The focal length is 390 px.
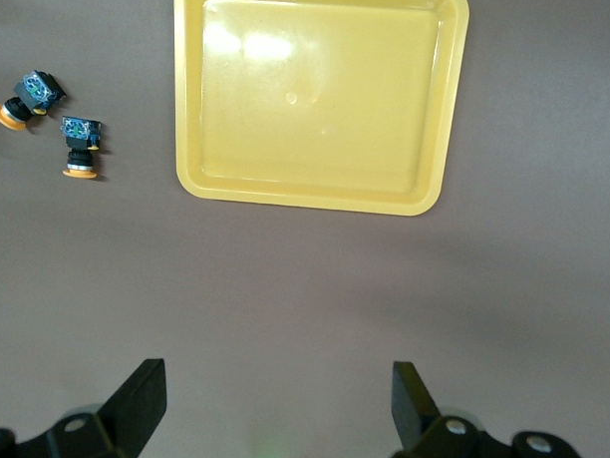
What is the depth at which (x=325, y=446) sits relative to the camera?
62.5 cm

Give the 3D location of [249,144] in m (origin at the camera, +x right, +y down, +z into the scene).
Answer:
(-0.072, -0.111, 0.504)

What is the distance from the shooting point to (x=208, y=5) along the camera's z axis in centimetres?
46.4

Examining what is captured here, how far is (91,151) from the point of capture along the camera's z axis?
1.713ft

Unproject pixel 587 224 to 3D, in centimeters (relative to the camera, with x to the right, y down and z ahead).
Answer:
(37.1, -0.6, 49.8)

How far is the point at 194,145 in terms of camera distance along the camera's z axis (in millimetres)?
500

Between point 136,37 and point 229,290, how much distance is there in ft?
1.16

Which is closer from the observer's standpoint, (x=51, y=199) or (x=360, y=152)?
(x=360, y=152)

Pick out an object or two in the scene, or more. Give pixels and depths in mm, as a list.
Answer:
- yellow tray [316,98]: 483 mm

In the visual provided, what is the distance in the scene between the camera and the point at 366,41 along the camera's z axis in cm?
46.2

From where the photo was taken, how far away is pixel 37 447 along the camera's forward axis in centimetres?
10.3

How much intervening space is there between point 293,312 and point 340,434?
227 millimetres

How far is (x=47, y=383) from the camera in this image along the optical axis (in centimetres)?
63.2

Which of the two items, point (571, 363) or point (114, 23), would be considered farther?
point (571, 363)

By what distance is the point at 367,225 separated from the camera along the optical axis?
0.52 metres

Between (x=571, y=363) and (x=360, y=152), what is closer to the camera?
(x=360, y=152)

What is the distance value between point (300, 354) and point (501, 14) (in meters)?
0.52

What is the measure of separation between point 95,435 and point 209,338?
0.50 metres
